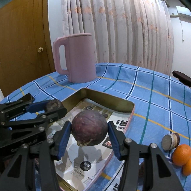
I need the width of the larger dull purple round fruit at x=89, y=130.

Somewhere near 4.4 cm.

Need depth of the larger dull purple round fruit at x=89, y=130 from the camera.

9.5 cm, roughly.

